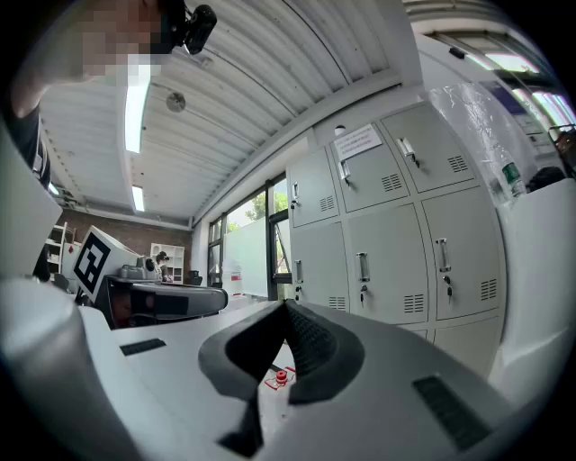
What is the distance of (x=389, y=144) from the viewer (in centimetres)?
44.6

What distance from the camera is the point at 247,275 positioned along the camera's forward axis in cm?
222.4

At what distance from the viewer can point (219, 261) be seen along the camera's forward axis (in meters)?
3.026

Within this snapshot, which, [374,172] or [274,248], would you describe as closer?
[374,172]

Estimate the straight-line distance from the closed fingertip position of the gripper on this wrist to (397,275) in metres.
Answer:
0.484

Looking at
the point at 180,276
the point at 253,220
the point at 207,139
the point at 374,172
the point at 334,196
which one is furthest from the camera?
the point at 180,276

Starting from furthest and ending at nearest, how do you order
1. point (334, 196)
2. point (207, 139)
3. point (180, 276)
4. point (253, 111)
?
point (180, 276) → point (207, 139) → point (253, 111) → point (334, 196)

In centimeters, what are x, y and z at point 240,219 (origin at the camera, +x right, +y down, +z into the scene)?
(-96.4, -26.7, 269.5)

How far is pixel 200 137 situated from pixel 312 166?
5.931ft

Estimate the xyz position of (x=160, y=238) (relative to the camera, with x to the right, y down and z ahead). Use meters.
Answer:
(-3.908, 0.180, 3.281)

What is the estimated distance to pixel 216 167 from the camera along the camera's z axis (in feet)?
7.012

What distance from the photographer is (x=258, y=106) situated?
122.1cm

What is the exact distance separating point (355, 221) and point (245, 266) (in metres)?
2.149

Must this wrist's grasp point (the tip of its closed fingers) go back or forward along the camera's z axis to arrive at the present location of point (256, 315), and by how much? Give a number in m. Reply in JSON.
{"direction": "back", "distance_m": 0.028}

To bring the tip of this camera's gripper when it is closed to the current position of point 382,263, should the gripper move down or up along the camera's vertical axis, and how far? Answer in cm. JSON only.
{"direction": "down", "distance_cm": 5.9}

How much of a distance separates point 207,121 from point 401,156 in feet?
6.553

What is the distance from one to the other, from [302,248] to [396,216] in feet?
1.373

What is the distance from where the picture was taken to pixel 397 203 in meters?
0.418

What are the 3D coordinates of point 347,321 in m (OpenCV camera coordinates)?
(0.033, 0.049, 0.063)

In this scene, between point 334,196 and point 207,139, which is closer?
point 334,196

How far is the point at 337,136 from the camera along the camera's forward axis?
0.622m

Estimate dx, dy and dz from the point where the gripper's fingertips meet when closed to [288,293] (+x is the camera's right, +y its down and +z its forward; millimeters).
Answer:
(16, 748, 1569)

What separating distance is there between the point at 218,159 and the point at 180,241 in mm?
3227

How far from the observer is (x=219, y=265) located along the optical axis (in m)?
3.055

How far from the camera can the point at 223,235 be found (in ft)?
10.071

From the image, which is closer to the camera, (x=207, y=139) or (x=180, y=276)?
(x=207, y=139)

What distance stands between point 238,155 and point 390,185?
2.194 meters
